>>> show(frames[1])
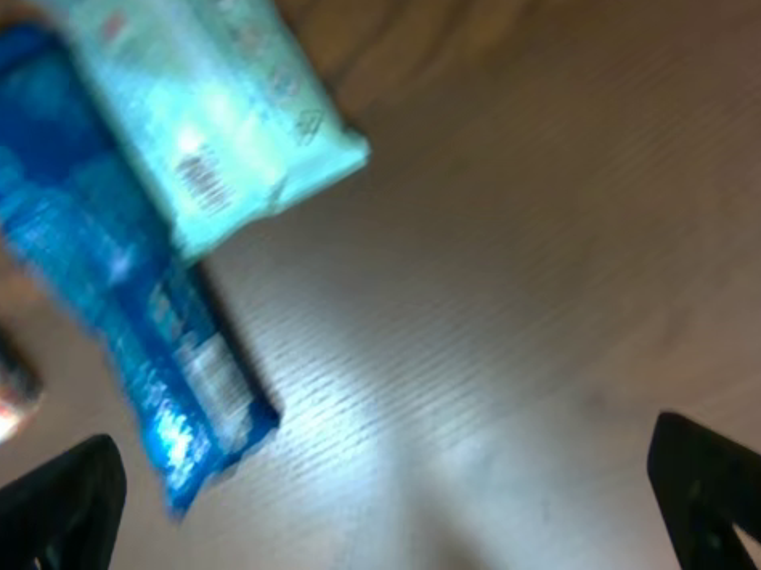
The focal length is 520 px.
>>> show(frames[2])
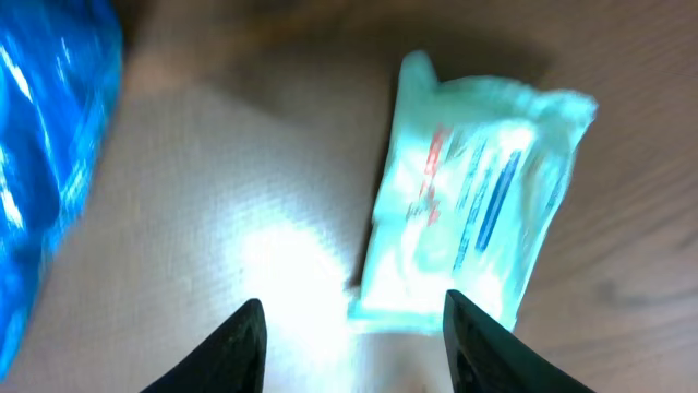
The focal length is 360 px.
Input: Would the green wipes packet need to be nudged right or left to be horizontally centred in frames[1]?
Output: right
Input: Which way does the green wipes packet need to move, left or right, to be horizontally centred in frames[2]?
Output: left
